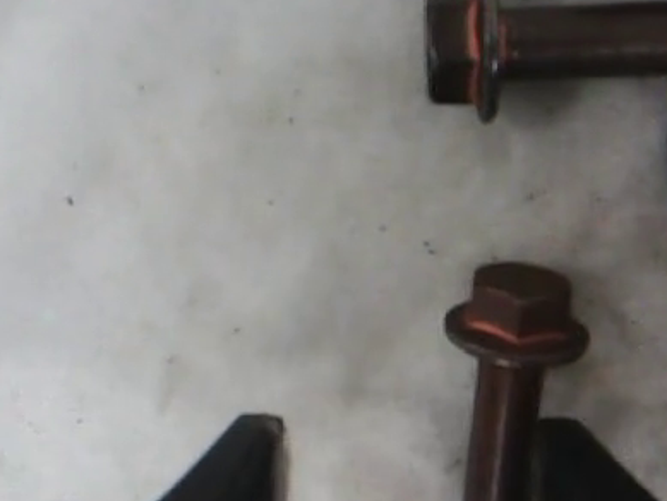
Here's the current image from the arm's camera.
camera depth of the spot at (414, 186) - 0.13 m
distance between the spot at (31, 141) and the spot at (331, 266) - 0.05 m
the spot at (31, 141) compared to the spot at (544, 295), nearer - the spot at (544, 295)
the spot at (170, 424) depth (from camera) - 0.15 m
